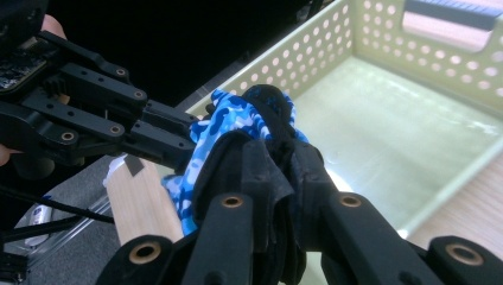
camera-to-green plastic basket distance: 0.280 metres
